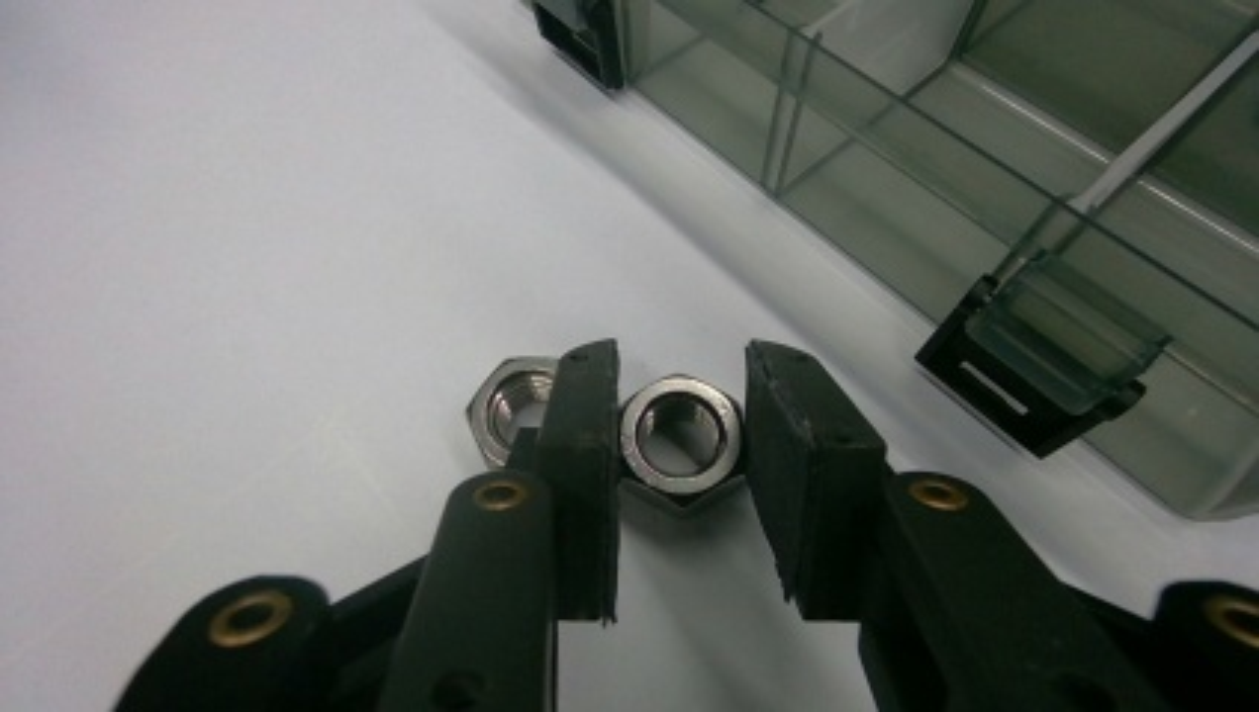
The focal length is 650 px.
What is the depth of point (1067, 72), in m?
0.141
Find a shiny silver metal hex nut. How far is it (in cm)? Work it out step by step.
Location: (512, 393)
Edges: (479, 443), (543, 358)
Span in the image = √((543 - 479)² + (443 - 358)²) = 106 px
Actual span ≈ 1.5 cm
Distance from the camera = focal length · actual span / span in the image = 650 · 1.5 / 106 = 9.2 cm
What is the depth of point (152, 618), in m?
0.109
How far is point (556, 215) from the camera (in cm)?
14.3
